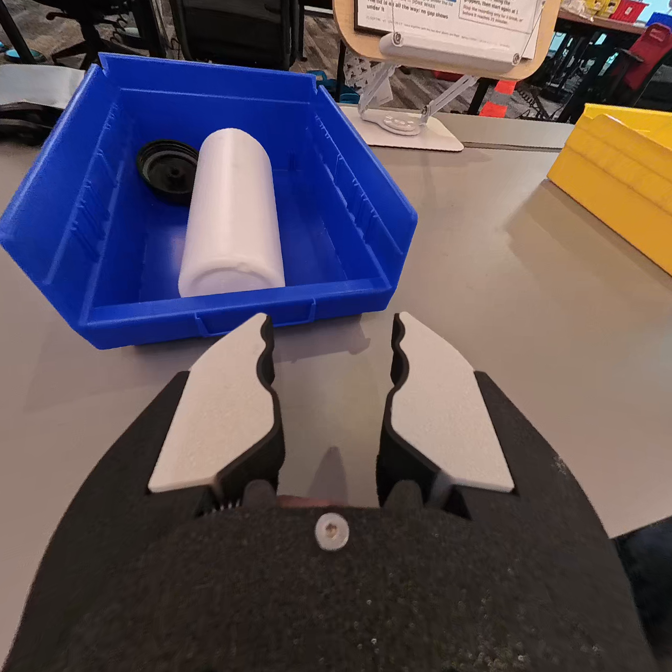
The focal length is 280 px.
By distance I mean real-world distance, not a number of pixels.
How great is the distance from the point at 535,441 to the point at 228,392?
8.2 cm

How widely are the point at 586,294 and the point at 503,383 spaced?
0.630 ft

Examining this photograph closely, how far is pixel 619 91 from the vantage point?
80.26 inches

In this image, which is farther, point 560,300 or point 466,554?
point 560,300

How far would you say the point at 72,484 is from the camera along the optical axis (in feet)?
0.520

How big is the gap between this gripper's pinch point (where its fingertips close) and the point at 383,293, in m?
0.081

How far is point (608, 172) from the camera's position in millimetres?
412

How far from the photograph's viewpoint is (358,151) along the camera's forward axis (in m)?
0.237

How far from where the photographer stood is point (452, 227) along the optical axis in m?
0.369

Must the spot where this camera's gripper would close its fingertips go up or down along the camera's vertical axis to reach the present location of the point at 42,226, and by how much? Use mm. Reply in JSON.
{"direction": "up", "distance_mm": 48}

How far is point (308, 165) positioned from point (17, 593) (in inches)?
16.73

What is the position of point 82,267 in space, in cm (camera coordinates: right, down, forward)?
(-15.5, -4.2, 17.2)

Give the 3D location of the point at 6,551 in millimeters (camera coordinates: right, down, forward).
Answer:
(-163, 107, 139)

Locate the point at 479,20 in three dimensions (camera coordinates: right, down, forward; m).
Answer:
(0.196, -0.431, 0.385)

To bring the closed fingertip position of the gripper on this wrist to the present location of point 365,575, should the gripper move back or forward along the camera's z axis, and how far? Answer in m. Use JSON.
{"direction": "back", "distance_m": 0.099}

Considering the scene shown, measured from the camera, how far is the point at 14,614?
12.8 centimetres

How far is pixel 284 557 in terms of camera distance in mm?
46

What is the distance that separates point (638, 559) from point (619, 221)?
0.425 m

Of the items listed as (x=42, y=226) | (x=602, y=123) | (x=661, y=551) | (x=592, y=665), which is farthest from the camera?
(x=602, y=123)

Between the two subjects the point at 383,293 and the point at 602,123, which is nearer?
the point at 383,293

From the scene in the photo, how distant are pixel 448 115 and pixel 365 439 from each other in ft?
2.480

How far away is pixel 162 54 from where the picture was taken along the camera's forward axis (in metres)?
1.810

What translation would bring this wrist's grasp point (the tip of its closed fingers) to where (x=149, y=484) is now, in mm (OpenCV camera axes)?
(-38, 41, -83)

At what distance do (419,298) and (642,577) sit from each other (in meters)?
0.328

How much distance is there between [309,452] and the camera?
0.609 ft

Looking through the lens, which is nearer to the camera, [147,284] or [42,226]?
[42,226]

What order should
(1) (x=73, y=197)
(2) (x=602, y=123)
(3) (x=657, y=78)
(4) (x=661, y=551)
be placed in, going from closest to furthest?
1. (1) (x=73, y=197)
2. (4) (x=661, y=551)
3. (2) (x=602, y=123)
4. (3) (x=657, y=78)
